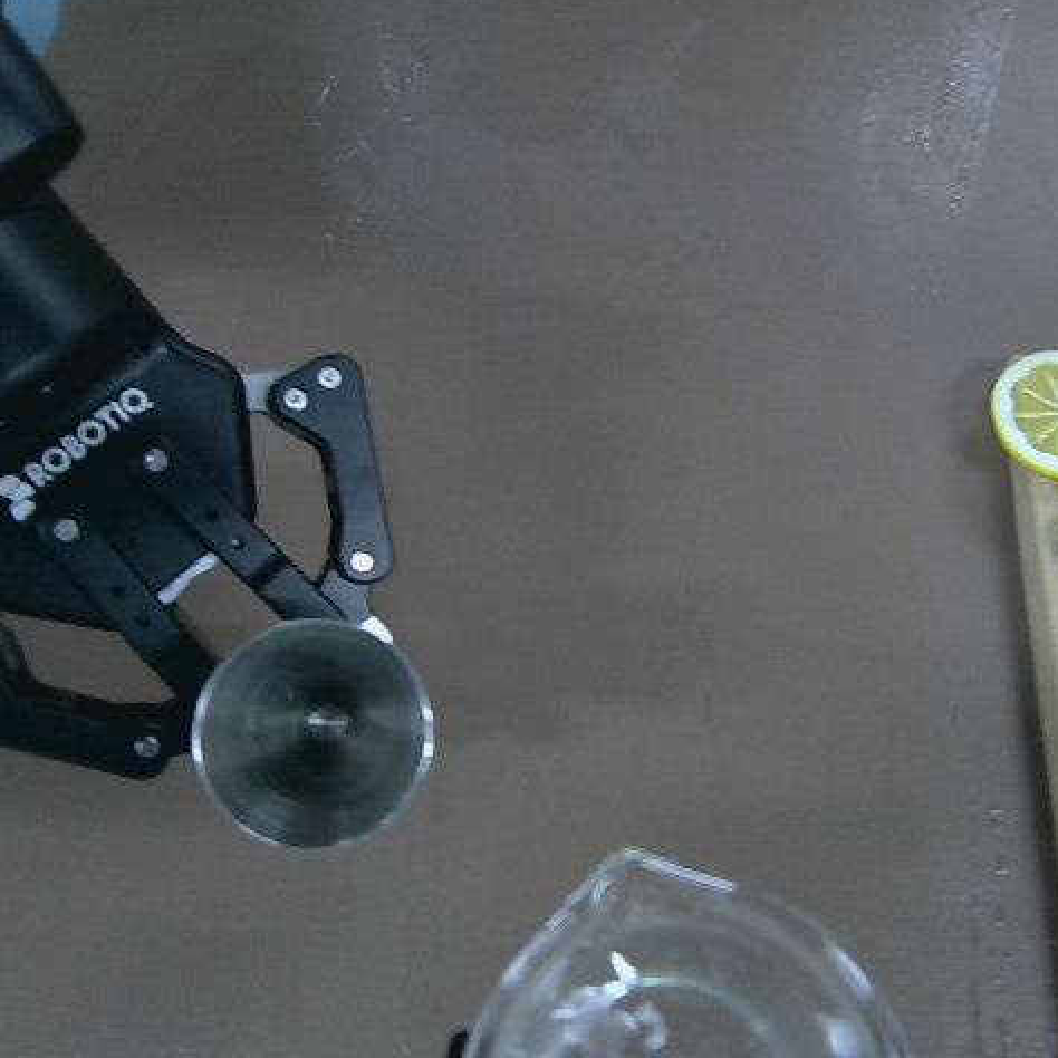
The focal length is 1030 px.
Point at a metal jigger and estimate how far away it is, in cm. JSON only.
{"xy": [311, 735], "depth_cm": 24.6}
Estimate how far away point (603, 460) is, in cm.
43.8
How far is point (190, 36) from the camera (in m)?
0.525
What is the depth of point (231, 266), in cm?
47.3
